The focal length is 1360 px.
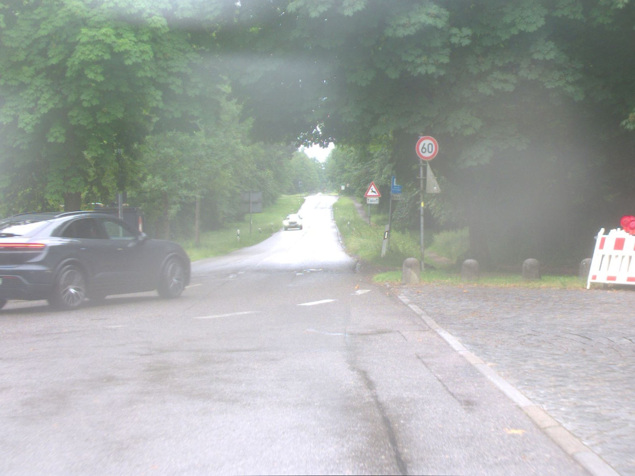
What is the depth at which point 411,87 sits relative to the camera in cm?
3554

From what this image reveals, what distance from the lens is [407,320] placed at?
18592 millimetres

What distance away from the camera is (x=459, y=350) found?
14.6 meters

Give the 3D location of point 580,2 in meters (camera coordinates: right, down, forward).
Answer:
(6.58, -5.85, 33.94)

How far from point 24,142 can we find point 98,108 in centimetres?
222

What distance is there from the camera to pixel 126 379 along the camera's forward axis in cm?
1243

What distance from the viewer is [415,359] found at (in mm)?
13561

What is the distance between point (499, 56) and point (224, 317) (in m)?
17.2

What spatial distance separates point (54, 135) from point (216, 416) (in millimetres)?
33576

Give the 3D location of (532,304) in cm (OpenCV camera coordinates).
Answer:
(340, 104, 2146)

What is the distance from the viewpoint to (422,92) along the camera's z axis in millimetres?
35525

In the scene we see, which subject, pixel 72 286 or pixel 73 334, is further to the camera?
pixel 72 286

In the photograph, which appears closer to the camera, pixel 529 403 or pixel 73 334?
pixel 529 403

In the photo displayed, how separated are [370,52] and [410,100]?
5.45ft

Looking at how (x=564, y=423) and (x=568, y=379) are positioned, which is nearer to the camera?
(x=564, y=423)

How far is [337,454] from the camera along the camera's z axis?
325 inches

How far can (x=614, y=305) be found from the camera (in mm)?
21053

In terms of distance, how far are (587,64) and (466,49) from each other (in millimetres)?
3606

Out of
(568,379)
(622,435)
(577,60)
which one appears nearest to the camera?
(622,435)

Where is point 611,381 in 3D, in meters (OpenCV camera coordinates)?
(2.56, 1.24, 11.80)

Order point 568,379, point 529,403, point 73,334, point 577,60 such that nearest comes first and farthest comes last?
point 529,403 < point 568,379 < point 73,334 < point 577,60

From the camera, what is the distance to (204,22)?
122 ft

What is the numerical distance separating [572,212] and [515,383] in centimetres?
4096
